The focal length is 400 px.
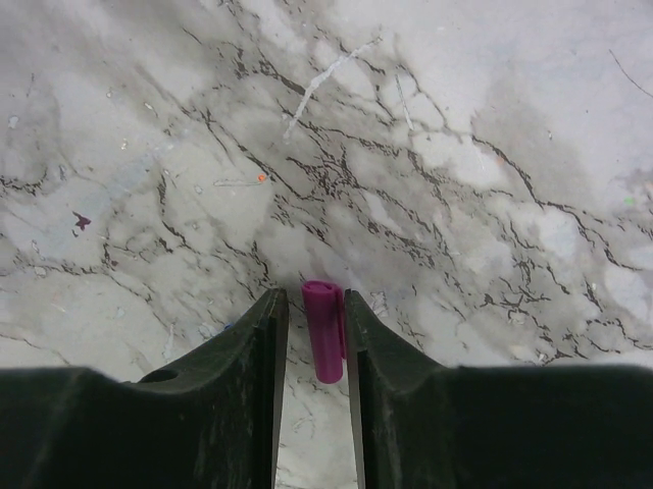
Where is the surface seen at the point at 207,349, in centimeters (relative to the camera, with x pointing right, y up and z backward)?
(-2.7, -2.3, -8.9)

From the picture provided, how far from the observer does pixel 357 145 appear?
0.445 ft

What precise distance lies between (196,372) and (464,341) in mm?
119

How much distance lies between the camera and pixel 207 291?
0.506ft

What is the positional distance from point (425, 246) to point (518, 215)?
0.115ft

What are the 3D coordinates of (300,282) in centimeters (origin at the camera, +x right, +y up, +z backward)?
(-1.1, -1.3, -15.3)

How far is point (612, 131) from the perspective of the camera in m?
0.13

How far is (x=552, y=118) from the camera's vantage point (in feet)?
0.44

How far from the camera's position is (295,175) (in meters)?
0.14

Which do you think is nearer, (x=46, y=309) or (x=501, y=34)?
(x=501, y=34)

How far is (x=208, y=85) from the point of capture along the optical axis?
129mm

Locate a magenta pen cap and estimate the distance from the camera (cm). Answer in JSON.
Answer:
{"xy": [327, 331], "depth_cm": 15.4}

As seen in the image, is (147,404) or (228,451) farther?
(228,451)

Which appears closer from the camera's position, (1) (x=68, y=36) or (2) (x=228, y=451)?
(2) (x=228, y=451)

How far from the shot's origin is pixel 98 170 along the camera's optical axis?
139mm

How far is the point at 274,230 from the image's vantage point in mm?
146

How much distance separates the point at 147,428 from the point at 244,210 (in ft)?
0.34
